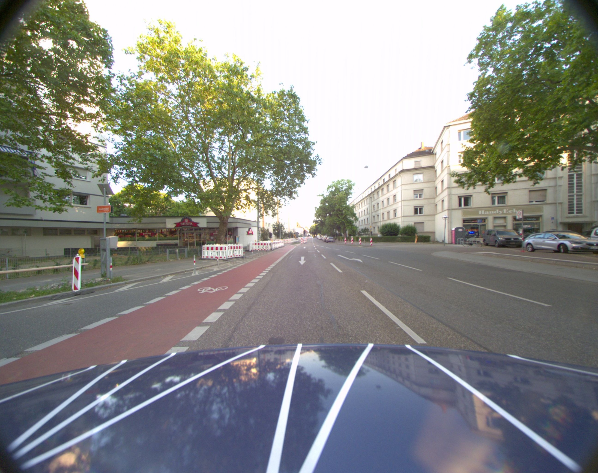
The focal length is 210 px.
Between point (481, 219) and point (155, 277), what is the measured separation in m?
34.0

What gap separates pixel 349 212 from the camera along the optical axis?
177ft

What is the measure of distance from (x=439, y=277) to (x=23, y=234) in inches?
1248

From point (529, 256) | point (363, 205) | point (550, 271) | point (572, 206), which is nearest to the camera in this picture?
point (550, 271)

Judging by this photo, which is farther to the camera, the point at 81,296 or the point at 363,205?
the point at 363,205

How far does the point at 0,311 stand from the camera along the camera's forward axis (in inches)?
209

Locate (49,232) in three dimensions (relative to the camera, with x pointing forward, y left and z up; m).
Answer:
(19.97, 23.82, 0.58)

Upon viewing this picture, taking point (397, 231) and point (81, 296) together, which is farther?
point (397, 231)

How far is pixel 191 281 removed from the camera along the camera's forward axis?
8.75 meters

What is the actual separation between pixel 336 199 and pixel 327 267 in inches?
1776

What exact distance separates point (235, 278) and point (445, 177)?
3386cm

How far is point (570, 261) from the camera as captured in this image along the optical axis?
35.8 ft

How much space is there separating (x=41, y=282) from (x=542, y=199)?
44.2 meters

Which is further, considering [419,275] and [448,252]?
[448,252]

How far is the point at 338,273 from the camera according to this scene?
30.2ft

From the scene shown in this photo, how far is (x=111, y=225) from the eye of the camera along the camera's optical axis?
22413mm

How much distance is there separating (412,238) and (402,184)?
12866 mm

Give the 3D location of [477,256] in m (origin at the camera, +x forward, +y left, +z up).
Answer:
(14.44, -12.21, -1.25)

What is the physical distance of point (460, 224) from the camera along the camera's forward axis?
94.2 feet

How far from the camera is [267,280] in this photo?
826 centimetres

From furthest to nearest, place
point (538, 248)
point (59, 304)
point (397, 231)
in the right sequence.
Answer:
point (397, 231)
point (538, 248)
point (59, 304)

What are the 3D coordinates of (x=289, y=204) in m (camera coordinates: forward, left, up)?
(30.01, 1.53, 4.89)

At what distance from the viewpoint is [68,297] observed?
254 inches
